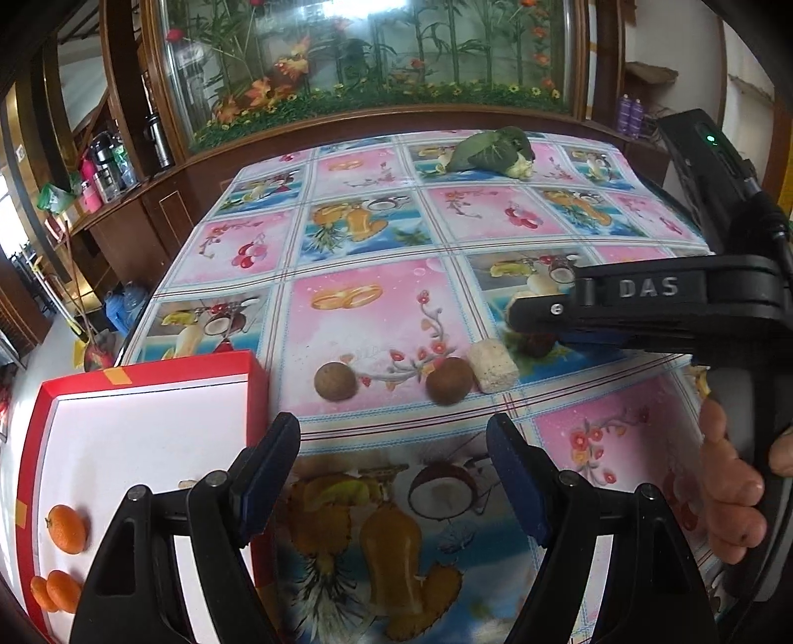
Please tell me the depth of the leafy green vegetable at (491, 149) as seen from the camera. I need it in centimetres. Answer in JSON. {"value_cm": 35.2}
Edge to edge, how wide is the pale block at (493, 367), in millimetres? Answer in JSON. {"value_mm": 22}
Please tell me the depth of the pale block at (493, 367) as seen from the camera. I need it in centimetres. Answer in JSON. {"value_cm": 15.3}
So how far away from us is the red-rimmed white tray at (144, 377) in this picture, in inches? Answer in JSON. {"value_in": 6.2}
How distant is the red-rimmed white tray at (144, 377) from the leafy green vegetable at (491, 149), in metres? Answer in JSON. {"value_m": 0.464}
